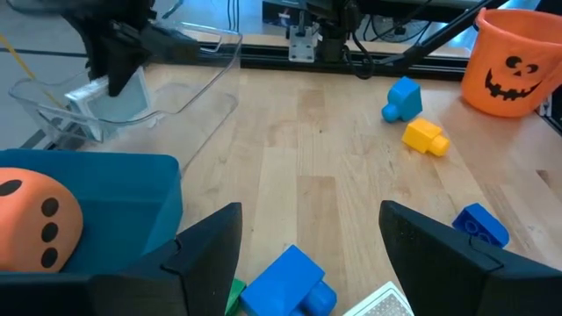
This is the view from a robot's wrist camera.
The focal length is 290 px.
To spot the blue box near column 124, row 184 near the end of an edge-to-edge sweep of the photo, should the sweep begin at the right or left edge?
=> right
Poking the blue box near column 124, row 184 so it moves away from the image's vertical centre line: right or left side?
=> right
Would at least one of these be false in the camera view: 'the blue brick near column 475, row 222 is left of the gripper', 'the gripper is right of the blue brick near column 475, row 222'?
=> yes
Would a gripper moving from the blue brick near column 475, row 222 to the orange die near column 41, row 224 need to go leftward in the frame?
=> yes
